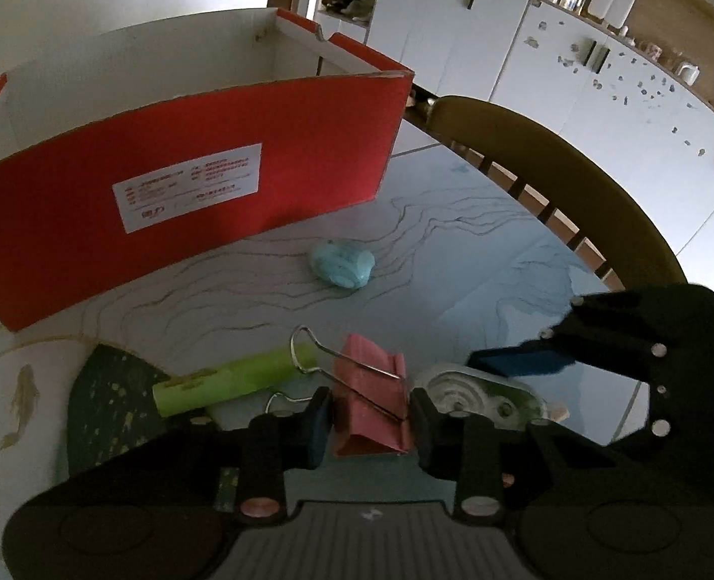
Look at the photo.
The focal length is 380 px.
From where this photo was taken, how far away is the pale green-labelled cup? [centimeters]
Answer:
not in frame
